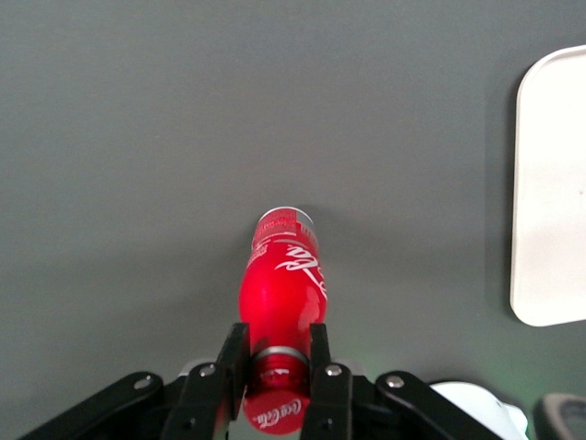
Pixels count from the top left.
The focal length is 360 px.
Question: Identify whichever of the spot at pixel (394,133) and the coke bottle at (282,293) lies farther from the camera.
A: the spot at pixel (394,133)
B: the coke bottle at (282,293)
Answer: A

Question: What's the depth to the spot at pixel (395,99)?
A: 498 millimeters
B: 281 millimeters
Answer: B

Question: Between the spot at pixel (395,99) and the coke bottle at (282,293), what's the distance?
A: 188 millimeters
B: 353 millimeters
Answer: A

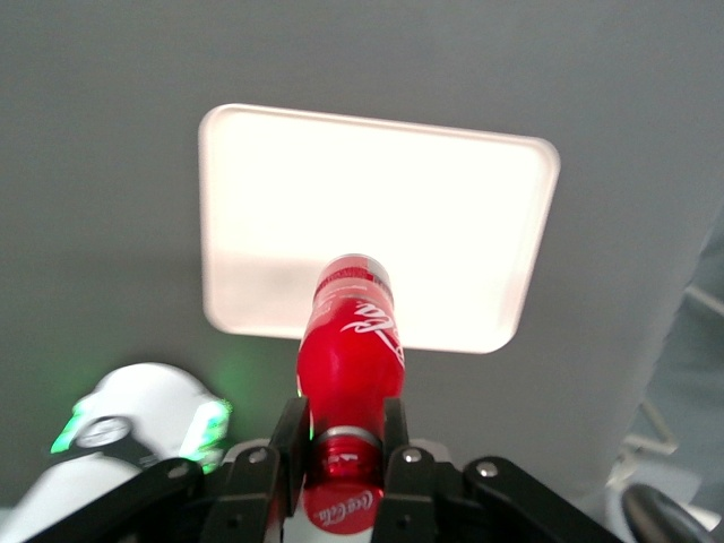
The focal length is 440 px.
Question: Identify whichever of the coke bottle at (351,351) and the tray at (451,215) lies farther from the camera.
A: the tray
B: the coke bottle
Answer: A

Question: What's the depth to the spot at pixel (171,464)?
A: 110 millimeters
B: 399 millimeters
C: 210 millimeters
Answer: A

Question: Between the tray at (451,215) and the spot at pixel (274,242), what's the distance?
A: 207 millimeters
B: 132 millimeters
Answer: A

